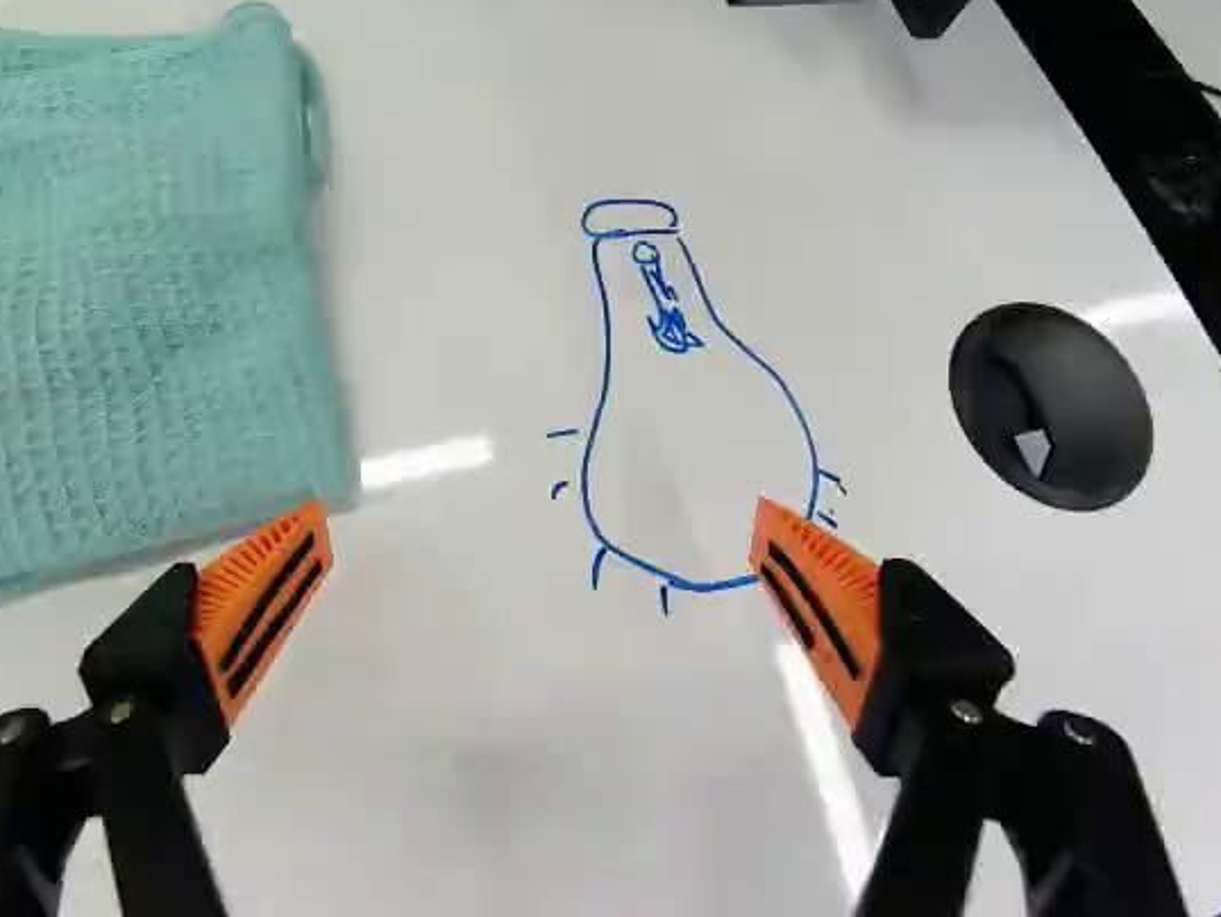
Q: Please identify which of the light teal-green towel and the round black disc is nearest the camera.
A: light teal-green towel
Q: Measure the width of the round black disc from the image. Use mm.
A: 90
Q: Say the depth of the blue bulb-shaped line drawing. Use mm.
A: 223
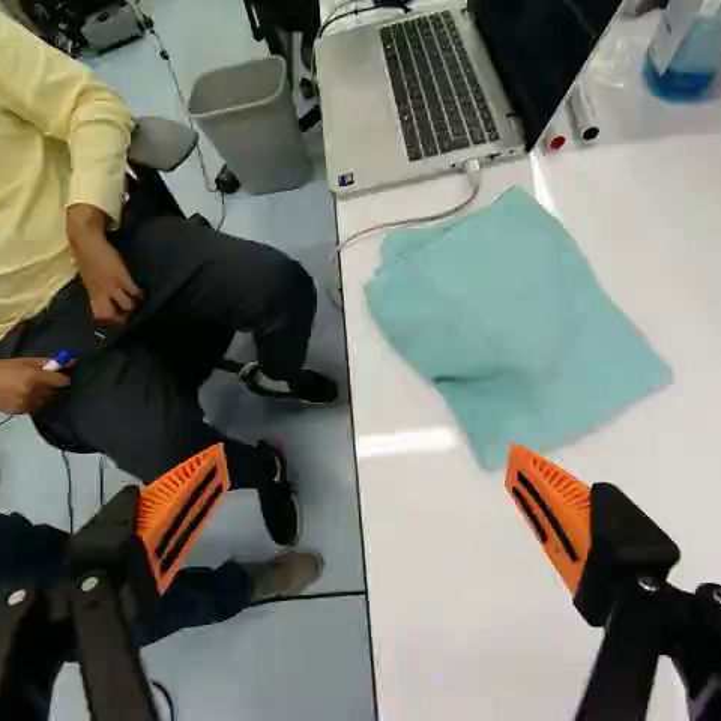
Q: Please identify which of the laptop and the green towel is nearest the camera.
A: green towel
Q: Measure the width of the green towel from the image. Use mm.
A: 176
Q: Say the depth of the white table. Use mm.
A: 257
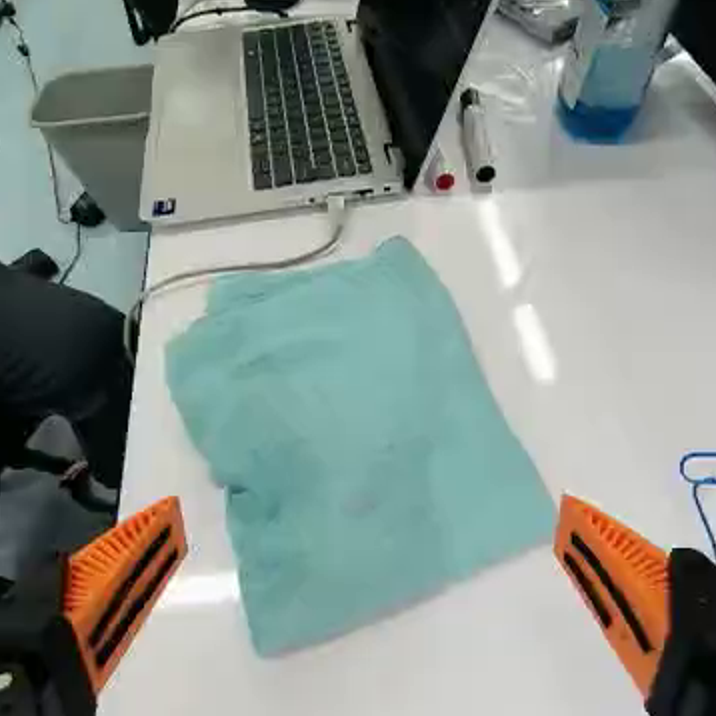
Q: Please identify which of the spray bottle and the grey bin is nearest the camera.
A: spray bottle
Q: Say the depth of the green towel. Use mm.
A: 270
